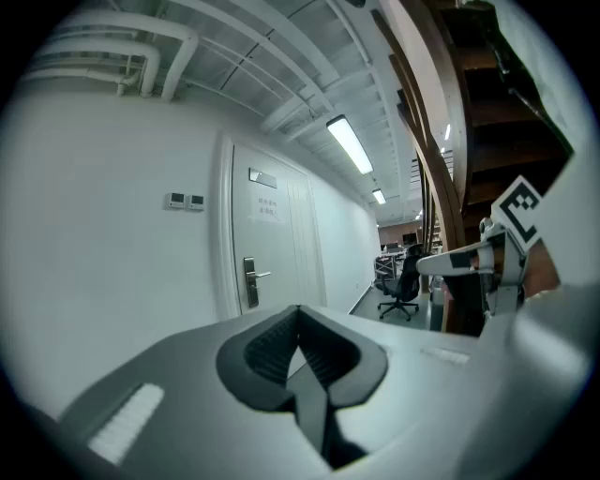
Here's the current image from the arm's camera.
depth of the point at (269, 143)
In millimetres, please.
The camera sees the point at (269, 143) at a depth of 1206 millimetres.
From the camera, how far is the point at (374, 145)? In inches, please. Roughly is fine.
The camera sees the point at (374, 145) at a depth of 69 inches.
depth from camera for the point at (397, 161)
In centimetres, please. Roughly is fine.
The point at (397, 161) is at a depth of 200 centimetres.
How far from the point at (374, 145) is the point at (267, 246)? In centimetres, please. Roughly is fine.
distance from the point at (267, 246) to the point at (374, 145) is roughly 211 centimetres
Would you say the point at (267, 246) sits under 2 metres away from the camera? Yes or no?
yes
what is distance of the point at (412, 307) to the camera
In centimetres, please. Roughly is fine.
Measured from the camera, the point at (412, 307) is 181 centimetres away.
